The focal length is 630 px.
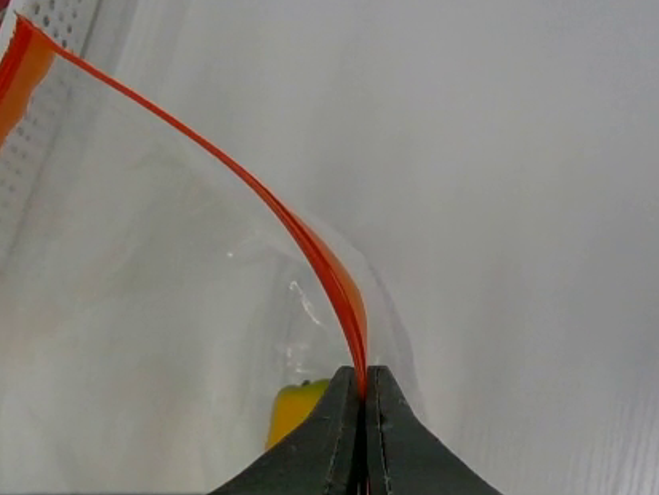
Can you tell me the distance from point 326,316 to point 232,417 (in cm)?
8.2

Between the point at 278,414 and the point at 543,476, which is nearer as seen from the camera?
the point at 543,476

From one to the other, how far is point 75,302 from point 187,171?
11.1 cm

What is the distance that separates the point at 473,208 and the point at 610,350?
113 millimetres

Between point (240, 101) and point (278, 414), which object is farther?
point (240, 101)

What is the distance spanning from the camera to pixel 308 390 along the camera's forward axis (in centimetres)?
35.9

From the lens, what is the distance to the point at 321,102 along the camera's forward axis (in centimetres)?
41.3

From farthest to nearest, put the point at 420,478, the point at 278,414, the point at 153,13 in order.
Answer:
the point at 153,13 > the point at 278,414 > the point at 420,478

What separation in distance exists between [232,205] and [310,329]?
0.10 meters

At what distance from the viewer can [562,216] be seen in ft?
1.17

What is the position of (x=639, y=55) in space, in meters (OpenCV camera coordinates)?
(0.188, -0.117, 0.372)

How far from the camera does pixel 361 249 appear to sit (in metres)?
0.38

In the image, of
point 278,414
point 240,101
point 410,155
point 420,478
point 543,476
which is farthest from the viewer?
point 240,101

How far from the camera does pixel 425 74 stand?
1.316ft

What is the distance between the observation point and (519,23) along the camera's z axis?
1.298ft

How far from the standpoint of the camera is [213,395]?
0.38 m

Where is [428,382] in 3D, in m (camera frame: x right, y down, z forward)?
(0.057, 0.077, 0.351)

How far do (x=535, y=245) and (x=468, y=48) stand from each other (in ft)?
0.44

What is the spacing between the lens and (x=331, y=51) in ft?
1.38

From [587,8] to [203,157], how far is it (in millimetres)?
262

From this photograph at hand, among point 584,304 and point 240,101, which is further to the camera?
point 240,101

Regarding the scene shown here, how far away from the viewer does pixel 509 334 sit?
0.35 m

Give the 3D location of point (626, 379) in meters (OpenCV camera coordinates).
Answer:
(0.163, 0.072, 0.326)
